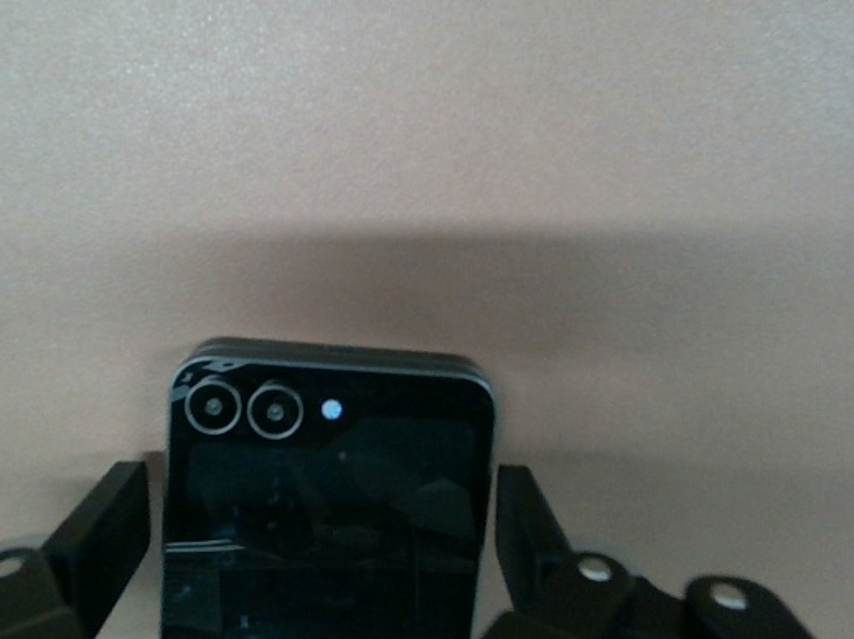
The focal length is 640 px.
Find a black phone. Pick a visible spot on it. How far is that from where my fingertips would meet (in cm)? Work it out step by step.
Where the fingertips would meet: at (328, 485), depth ≈ 16.4 cm
Black phone: at (327, 485), depth ≈ 13.9 cm
Forward = object depth - fingertip depth = 13.9 - 16.4 = -2.5 cm
Right of the fingertips ≈ 0.1 cm
Down from the fingertips ≈ -0.9 cm
Straight-line distance = sqrt(forward^2 + right^2 + down^2) = sqrt((-2.5)^2 + 0.1^2 + (-0.9)^2) = 2.7 cm
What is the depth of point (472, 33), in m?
0.141
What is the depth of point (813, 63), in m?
0.143
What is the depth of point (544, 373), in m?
0.151
